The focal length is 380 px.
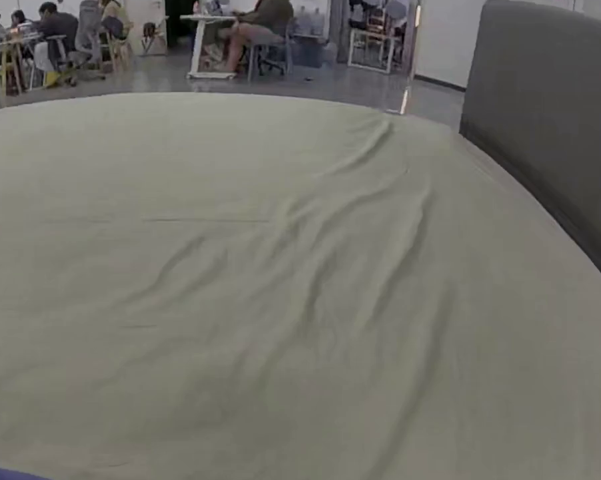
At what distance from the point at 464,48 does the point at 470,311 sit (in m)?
7.928

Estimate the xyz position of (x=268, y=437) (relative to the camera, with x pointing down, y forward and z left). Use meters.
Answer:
(0.153, 0.267, 0.019)

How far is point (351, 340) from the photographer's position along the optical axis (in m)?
0.373

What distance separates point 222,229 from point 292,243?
9.7cm

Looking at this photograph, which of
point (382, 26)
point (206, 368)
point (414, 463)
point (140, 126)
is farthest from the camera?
point (382, 26)

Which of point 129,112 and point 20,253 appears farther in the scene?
point 129,112

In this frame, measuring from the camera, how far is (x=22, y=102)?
133.38 inches

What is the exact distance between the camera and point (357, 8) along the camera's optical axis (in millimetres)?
6278

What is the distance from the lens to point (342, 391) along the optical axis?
0.318 meters

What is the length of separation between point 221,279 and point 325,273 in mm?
125

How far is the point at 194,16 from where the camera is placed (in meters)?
3.716

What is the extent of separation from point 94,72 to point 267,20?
87.37 inches

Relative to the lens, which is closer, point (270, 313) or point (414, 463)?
point (414, 463)

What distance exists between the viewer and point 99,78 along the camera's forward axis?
4.187 meters

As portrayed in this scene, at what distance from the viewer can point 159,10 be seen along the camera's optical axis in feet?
18.783

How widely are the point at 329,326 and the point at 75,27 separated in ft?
15.733

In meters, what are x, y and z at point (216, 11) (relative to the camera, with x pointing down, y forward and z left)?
(-2.794, 4.065, 0.791)

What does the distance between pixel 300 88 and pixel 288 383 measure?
4286mm

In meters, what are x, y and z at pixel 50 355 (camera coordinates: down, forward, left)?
(0.102, 0.287, 0.232)

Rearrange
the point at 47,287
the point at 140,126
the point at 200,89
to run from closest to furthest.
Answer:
the point at 47,287 → the point at 140,126 → the point at 200,89

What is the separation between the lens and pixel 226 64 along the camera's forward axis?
4.206 metres

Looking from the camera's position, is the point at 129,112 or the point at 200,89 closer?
the point at 129,112

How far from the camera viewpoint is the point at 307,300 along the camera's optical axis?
1.350 ft
